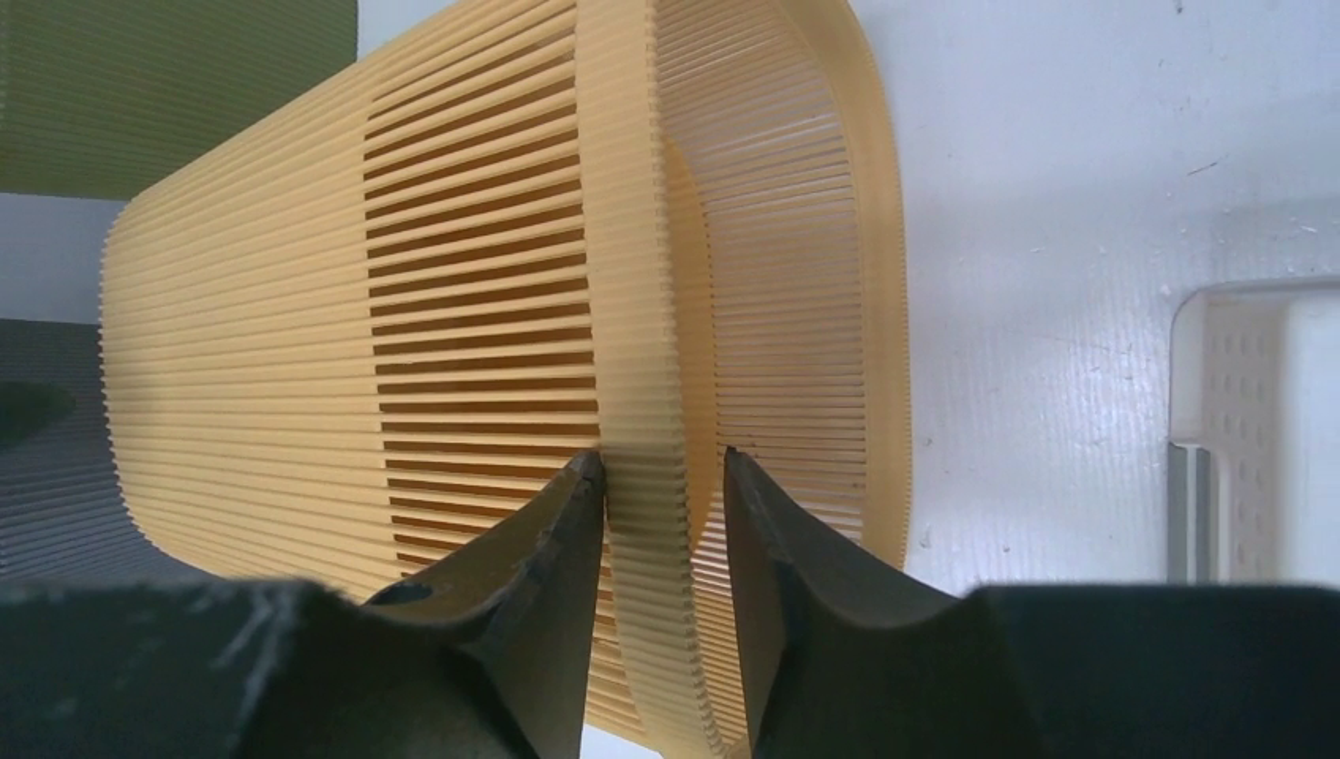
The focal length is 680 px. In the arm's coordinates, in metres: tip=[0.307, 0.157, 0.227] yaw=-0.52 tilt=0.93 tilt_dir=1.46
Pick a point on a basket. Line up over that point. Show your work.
Basket: pixel (316, 317)
Going straight down, the gripper lands at: (665, 467)
Offset right in the picture ≈ -0.107 m
Offset up in the picture ≈ 0.036 m
Picture right, in the arm's axes = (cos(yaw), sin(yaw)) = (cos(-0.52), sin(-0.52)) = (0.868, -0.497)
Picture up, in the arm's axes = (-sin(yaw), cos(yaw)) = (0.497, 0.868)
Move = offset right × picture right + offset up × picture up = -0.107 × (0.868, -0.497) + 0.036 × (0.497, 0.868) = (-0.075, 0.084) m
Target = tip + move = (0.307, 0.157) + (-0.075, 0.084) = (0.232, 0.241) m
Length of the move = √((-0.075)² + 0.084²) = 0.113 m
Lined up already (within 0.02 m)? 0.113 ≥ 0.02, so no
